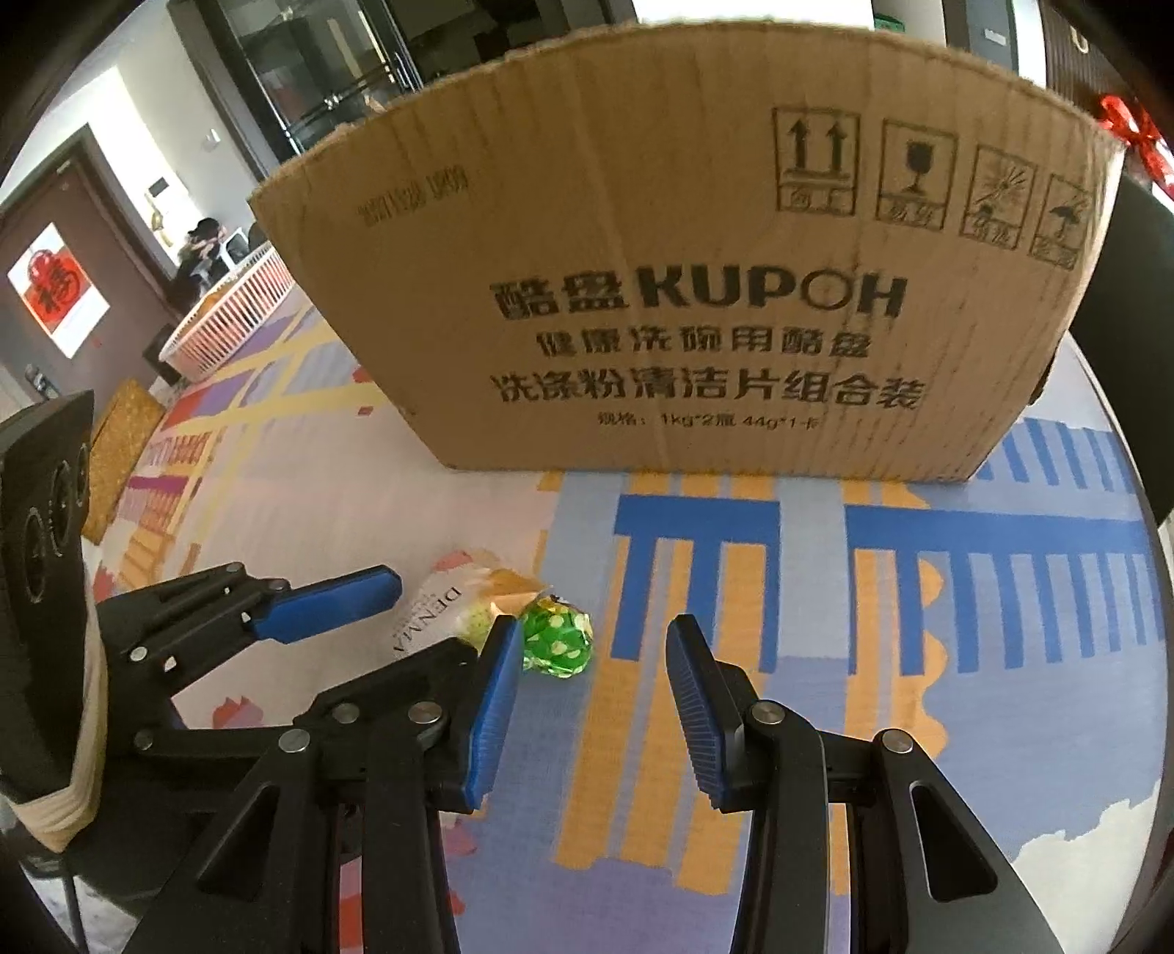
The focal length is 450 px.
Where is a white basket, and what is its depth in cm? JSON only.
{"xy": [234, 312], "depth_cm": 39.3}
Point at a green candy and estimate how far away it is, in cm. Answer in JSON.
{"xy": [556, 647], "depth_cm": 13.0}
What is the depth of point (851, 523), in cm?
14.5
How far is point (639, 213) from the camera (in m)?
0.079
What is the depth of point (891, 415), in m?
0.114
